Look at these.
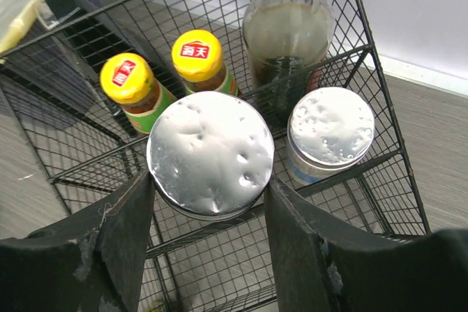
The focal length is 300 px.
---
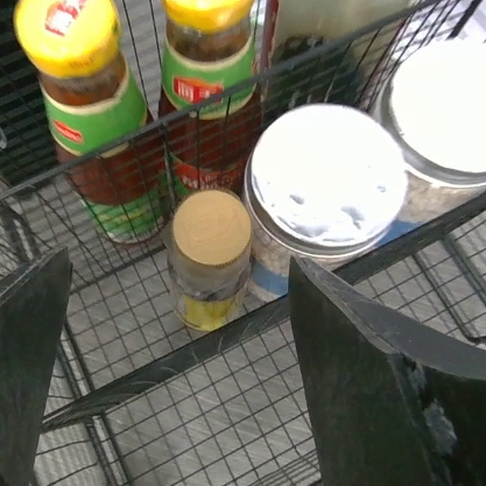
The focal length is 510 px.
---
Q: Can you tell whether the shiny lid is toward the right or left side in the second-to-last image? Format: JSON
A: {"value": "left"}
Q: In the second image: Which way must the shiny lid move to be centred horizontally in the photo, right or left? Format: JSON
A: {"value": "left"}
